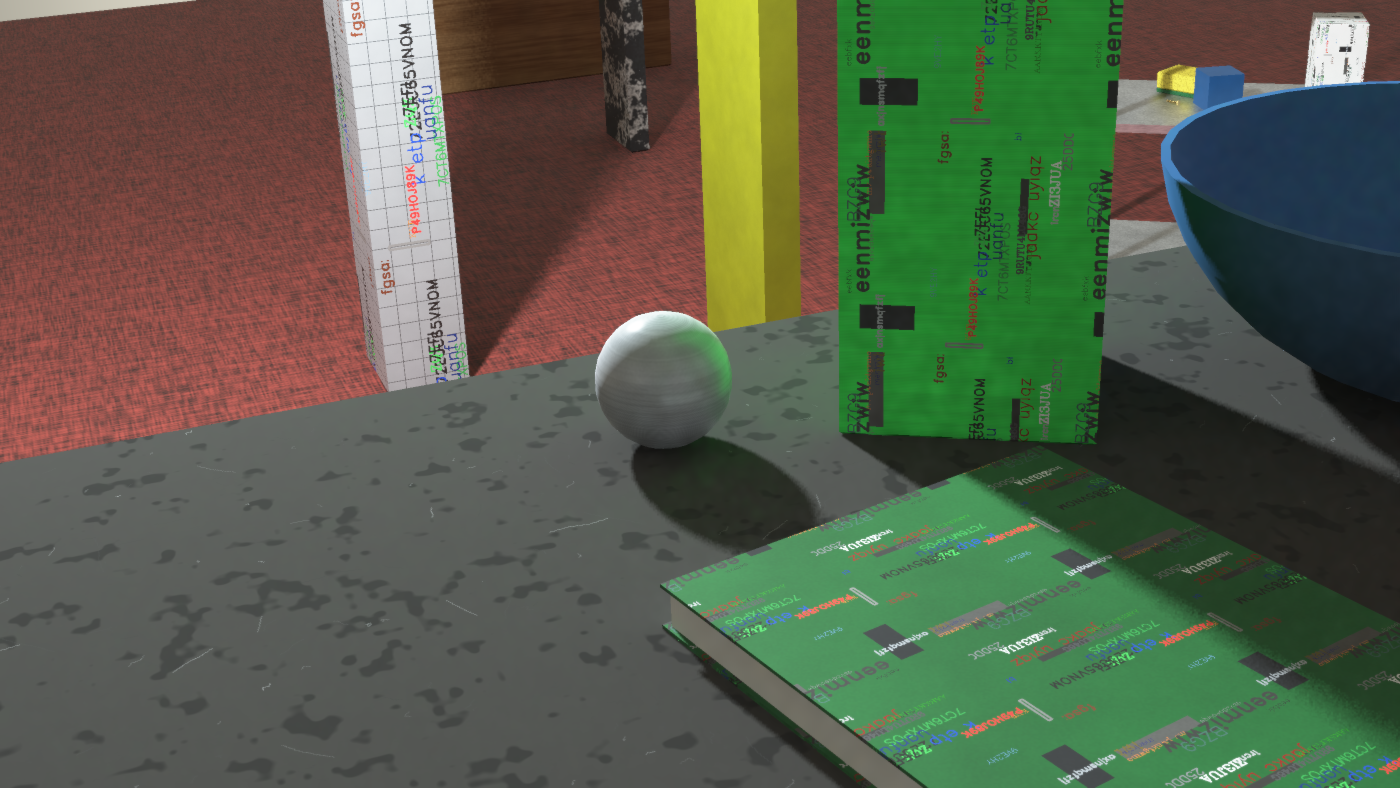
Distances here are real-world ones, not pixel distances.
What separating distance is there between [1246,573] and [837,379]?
17.2 centimetres

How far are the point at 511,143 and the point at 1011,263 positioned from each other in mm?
2907

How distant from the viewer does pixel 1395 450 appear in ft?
1.643

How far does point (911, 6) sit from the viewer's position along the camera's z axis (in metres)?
0.468

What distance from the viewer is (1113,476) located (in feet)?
1.616

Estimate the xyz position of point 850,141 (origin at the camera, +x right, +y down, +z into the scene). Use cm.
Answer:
(4.1, -6.9, 48.6)

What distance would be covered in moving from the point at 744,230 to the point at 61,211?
1.564 metres

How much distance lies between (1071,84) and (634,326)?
0.137m

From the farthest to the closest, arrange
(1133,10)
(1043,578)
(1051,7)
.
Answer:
(1133,10)
(1051,7)
(1043,578)

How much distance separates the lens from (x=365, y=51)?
6.920ft

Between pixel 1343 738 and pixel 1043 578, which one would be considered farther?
pixel 1043 578

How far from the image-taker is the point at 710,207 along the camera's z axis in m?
2.088

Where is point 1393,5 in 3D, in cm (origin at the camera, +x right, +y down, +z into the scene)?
(160.4, -89.8, 410.7)

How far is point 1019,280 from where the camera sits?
0.494m

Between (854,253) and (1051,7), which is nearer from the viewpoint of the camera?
(1051,7)

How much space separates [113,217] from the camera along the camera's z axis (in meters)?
3.012

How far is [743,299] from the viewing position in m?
2.041
